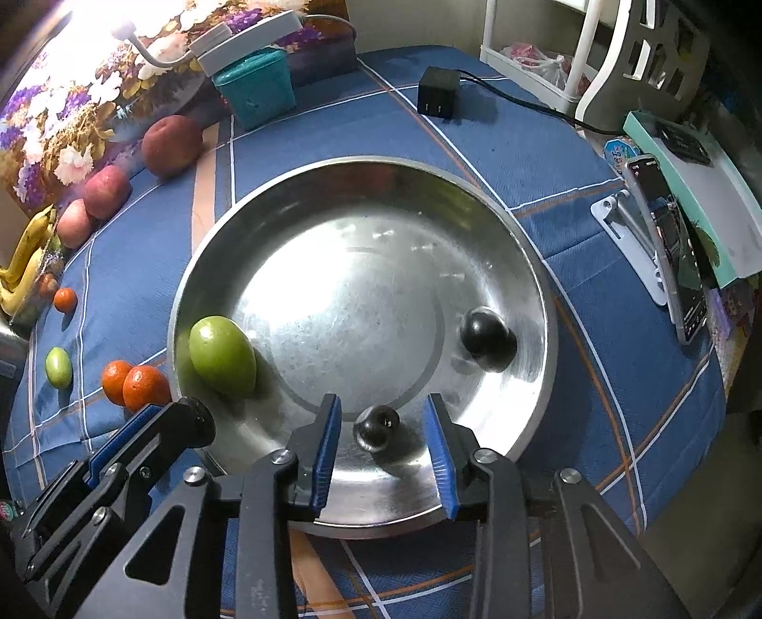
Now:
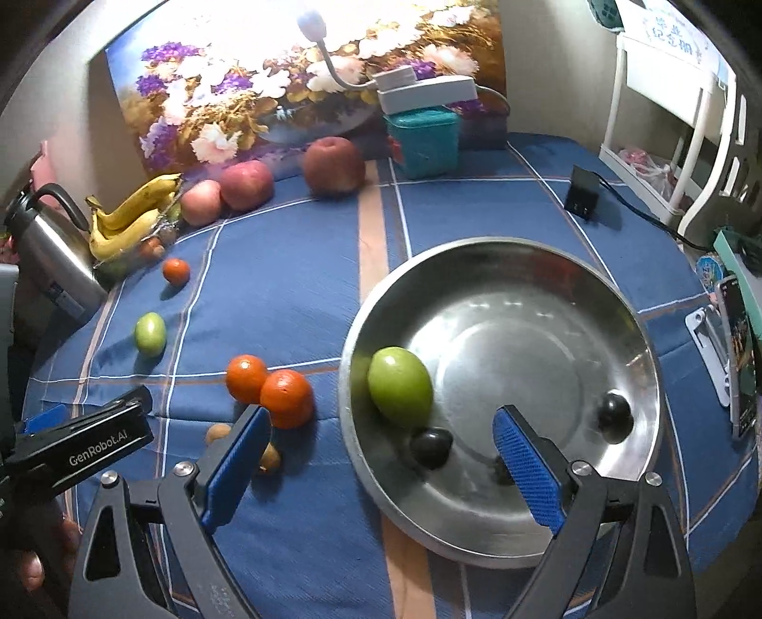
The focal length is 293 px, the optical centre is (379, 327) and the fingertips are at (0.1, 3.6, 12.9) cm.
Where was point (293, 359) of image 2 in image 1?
[151, 350]
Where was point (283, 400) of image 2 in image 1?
[136, 397]
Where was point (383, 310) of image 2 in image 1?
[198, 281]
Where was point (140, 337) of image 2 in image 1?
[49, 374]
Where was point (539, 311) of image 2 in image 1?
[377, 231]
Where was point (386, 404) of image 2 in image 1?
[207, 378]
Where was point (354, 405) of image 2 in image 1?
[187, 386]
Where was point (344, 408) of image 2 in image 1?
[175, 391]
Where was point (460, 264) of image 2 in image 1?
[275, 205]
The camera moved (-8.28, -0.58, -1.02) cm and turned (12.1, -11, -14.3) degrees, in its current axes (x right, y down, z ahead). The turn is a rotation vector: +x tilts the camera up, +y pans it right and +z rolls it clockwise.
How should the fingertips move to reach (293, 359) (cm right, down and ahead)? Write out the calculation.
Match in image 1: (151, 350)
Lens distortion: too large to triangulate
Depth by eye ~ 22.2 cm
Right of the camera ~ -6.7 cm
Down from the camera ~ 2.5 cm
Offset = (right, down, depth) - fingertips = (-6.7, 2.5, 22.2) - (0.1, 3.6, 12.9) = (-6.8, -1.1, 9.3) cm
Is that point where the fingertips would close? no
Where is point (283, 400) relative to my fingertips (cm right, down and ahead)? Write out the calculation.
Match in image 1: (136, 397)
Lens distortion: too large to triangulate
Depth by eye ~ 17.2 cm
Right of the camera ~ -6.0 cm
Down from the camera ~ 4.6 cm
Offset = (right, down, depth) - fingertips = (-6.0, 4.6, 17.2) - (0.1, 3.6, 12.9) = (-6.1, 1.0, 4.3) cm
Is that point where the fingertips would close? no
